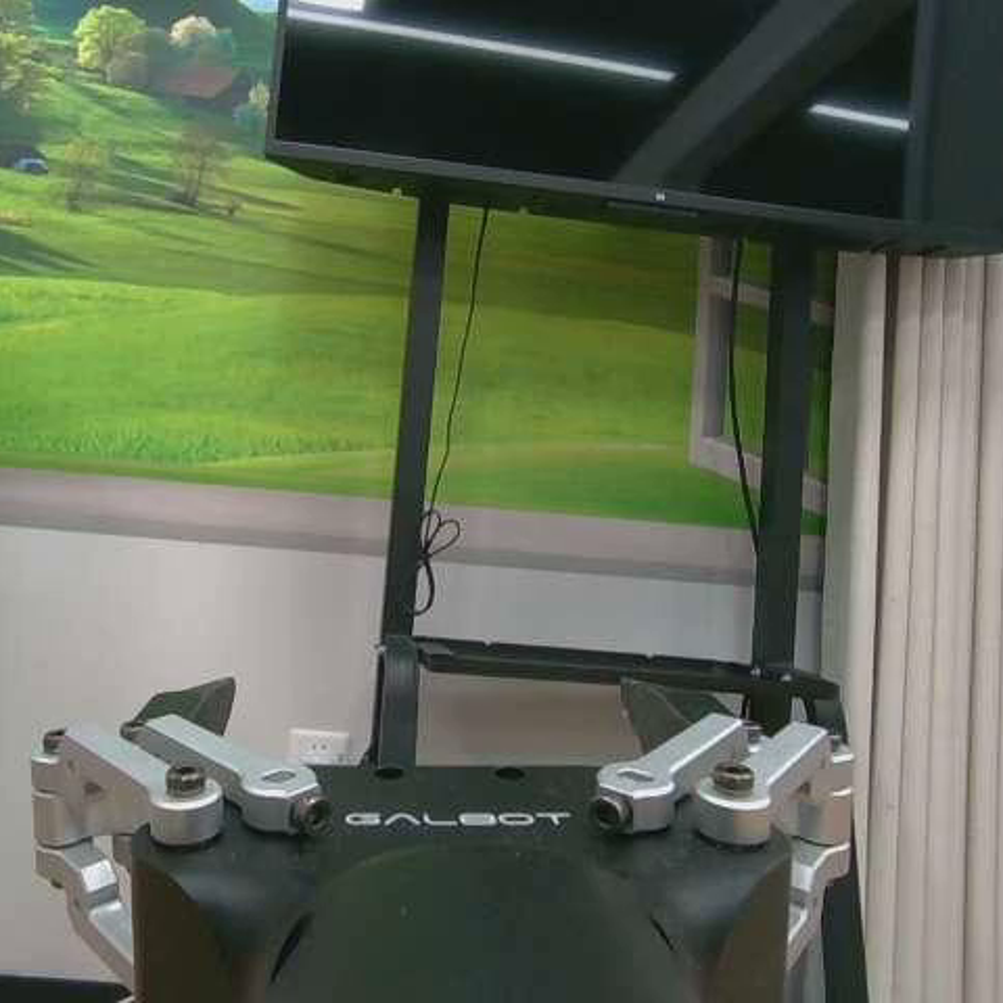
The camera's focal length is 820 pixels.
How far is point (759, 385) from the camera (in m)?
1.23
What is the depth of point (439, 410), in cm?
120.7
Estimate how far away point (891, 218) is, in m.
1.02
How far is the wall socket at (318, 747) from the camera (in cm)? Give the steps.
Actual size ≈ 8.7 cm
Opposite edges: (289, 747), (350, 747)
Size in pixels = 350 − 289 = 61 px
Distance = focal length × actual size / size in pixels = 820 × 8.7 / 61 = 117.0 cm
